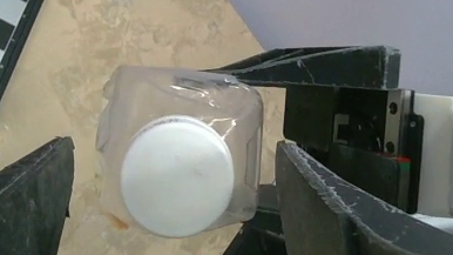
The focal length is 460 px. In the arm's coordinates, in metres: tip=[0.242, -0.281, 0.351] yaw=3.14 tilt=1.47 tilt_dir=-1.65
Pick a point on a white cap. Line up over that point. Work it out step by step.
White cap: at (176, 170)
Where the gripper would land: (159, 155)
Error right in the picture ≈ 0.006 m
Error up in the picture ≈ -0.004 m
Picture right, in the arm's axes = (cos(yaw), sin(yaw)) = (cos(3.14), sin(3.14)) = (-1.000, 0.002)
Picture up, in the arm's axes = (-sin(yaw), cos(yaw)) = (-0.002, -1.000)
Move = error right × picture right + error up × picture up = 0.006 × (-1.000, 0.002) + (-0.004) × (-0.002, -1.000) = (-0.006, 0.004) m
Goal = tip + move = (0.242, -0.281) + (-0.006, 0.004) = (0.236, -0.277) m
Length of the move = √((-0.006)² + 0.004²) = 0.007 m
Lined up already (within 0.02 m)? 0.007 < 0.02, so yes
